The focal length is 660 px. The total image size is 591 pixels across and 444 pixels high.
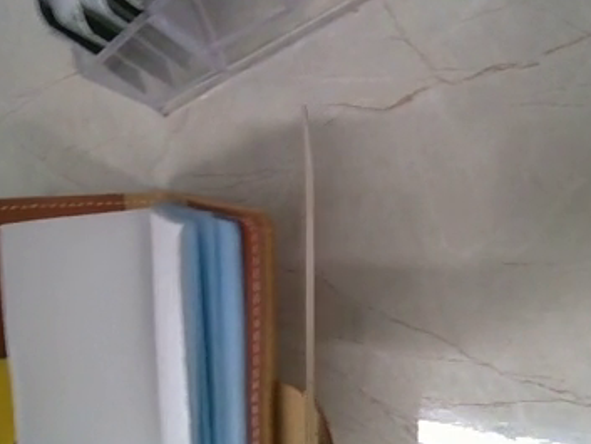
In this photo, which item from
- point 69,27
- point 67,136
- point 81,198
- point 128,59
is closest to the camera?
point 69,27

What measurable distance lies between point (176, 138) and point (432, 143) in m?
0.09

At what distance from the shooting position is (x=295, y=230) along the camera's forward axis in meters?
0.20

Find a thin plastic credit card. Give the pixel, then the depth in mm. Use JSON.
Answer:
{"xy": [308, 267], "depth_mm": 194}

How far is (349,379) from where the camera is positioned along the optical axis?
192mm

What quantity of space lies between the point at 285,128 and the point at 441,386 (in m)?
0.09

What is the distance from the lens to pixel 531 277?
0.16m

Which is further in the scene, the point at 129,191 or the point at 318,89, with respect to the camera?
the point at 129,191

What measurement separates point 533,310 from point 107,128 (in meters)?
0.15

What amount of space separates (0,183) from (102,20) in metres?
0.14

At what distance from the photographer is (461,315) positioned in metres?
0.17

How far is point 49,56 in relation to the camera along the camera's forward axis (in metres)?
0.25

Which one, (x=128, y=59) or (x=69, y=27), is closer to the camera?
(x=69, y=27)

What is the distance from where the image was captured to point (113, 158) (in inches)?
9.23

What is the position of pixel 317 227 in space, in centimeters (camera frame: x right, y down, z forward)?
(0.6, 0.2, 19.3)

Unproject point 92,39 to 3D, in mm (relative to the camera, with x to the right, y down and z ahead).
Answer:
(-49, -44, 160)

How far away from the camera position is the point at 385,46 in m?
0.18

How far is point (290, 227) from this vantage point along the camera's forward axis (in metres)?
0.20
